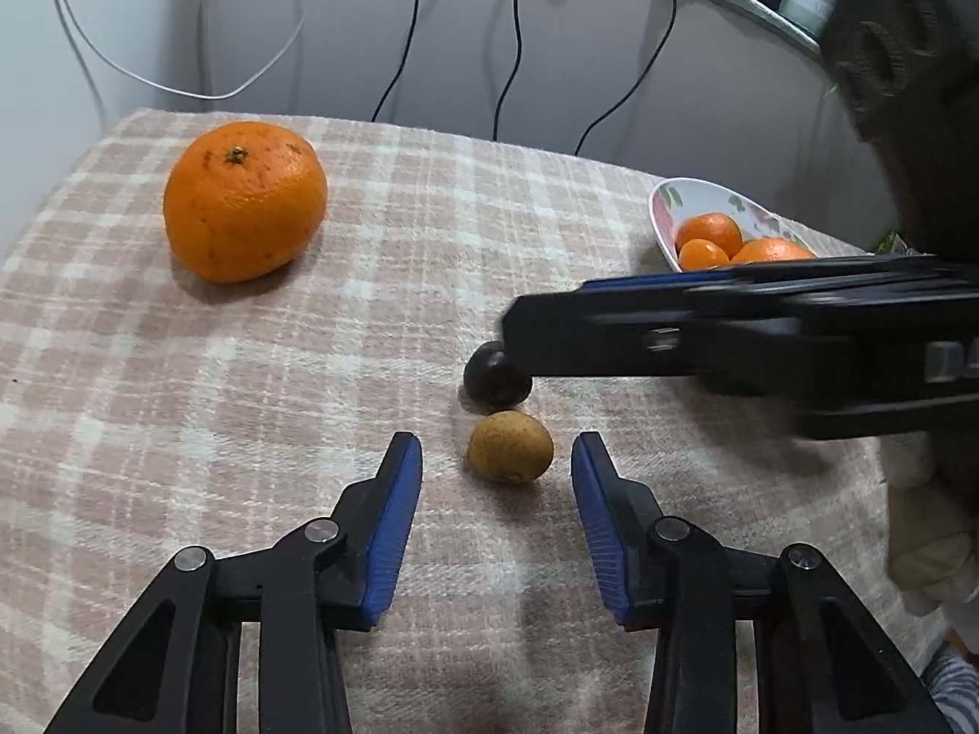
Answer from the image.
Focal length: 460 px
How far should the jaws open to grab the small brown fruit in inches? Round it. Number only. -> 1
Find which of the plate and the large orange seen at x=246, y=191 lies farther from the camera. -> plate
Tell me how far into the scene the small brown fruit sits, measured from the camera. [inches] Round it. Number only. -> 5
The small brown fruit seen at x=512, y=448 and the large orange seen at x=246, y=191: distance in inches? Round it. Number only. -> 5
